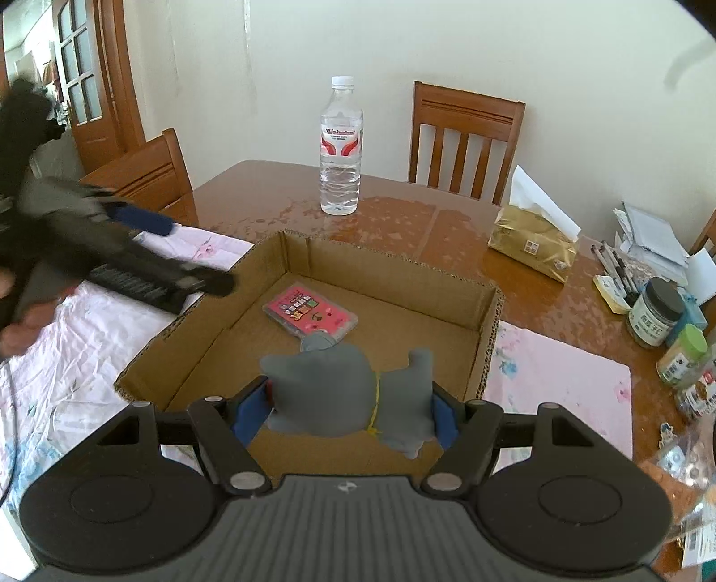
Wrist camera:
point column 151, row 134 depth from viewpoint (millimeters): 1543
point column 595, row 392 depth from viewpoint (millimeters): 282
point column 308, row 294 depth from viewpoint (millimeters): 355
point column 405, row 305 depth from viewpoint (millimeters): 354
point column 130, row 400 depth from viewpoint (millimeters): 204
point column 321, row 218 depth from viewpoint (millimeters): 514
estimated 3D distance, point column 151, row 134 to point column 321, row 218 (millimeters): 1768
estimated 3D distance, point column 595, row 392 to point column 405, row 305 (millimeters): 241
